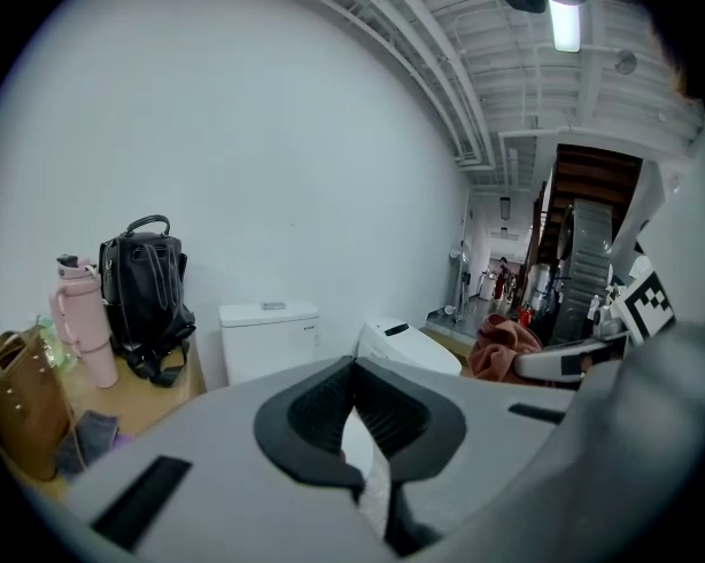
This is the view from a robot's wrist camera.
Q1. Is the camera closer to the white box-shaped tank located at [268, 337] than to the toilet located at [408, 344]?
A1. Yes.

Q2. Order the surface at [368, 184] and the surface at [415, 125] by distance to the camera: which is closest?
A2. The surface at [368, 184].

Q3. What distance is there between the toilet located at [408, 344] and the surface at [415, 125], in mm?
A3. About 1852 millimeters.

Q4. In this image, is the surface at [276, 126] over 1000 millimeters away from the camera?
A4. No.

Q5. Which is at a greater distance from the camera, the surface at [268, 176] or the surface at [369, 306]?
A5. The surface at [369, 306].

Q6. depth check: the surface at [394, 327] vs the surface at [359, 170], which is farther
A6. The surface at [394, 327].

